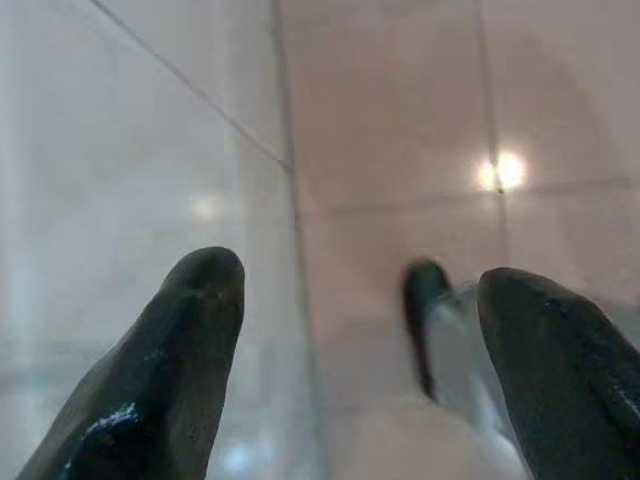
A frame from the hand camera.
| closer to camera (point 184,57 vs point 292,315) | point 184,57 |
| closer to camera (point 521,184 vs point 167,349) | point 167,349 |
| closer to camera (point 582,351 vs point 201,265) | point 582,351 |
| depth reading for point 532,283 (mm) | 83 |
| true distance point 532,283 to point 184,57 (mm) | 327 |
